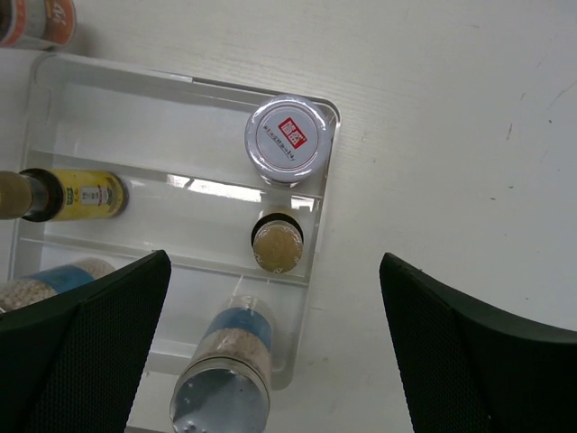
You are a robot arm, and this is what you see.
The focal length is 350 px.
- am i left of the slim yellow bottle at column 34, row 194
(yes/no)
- No.
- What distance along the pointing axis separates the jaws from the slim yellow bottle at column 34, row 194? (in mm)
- 70 mm in the pointing direction.
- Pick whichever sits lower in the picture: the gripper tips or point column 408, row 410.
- Point column 408, row 410 is lower in the picture.
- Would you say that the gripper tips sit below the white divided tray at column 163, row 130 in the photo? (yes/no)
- Yes.
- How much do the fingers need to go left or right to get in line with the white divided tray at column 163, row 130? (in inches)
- Approximately 4.6 in to the left.
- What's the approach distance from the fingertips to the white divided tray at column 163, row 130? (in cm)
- Around 20.1 cm to go.
